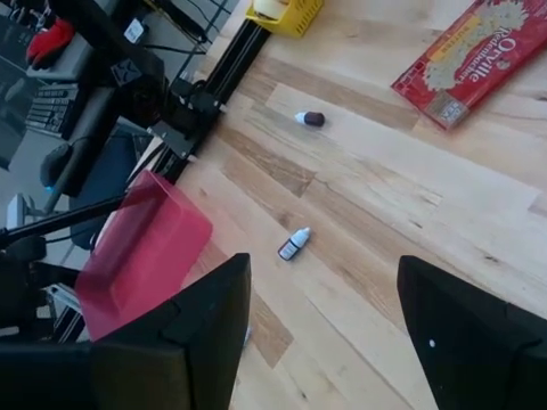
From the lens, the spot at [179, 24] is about 164 centimetres away.
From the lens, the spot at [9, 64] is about 166 centimetres away.
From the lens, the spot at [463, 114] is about 37 centimetres away.
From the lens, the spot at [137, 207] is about 68 centimetres away.
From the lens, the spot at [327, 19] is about 59 centimetres away.
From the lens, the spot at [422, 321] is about 9 centimetres away.
